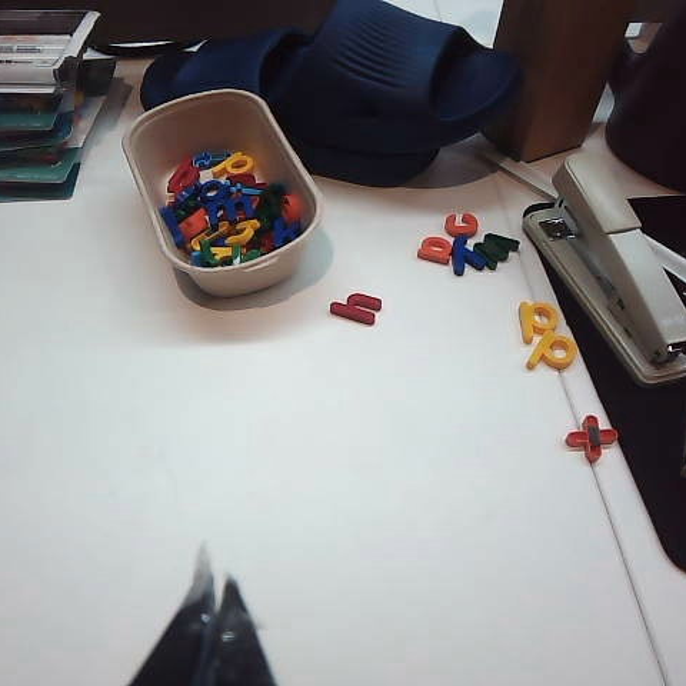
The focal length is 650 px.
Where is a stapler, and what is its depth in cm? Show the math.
Pixel: (588, 235)
Edge pixels: (581, 302), (652, 250)
Size in pixels = √((652 - 581)² + (302 - 250)²) = 88 px
Physical size ≈ 5.3 cm
Distance from the camera = focal length × physical size / size in pixels = 650 × 5.3 / 88 = 39.1 cm
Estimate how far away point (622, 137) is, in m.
0.542
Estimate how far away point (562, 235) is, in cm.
46.8
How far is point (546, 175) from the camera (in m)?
0.524
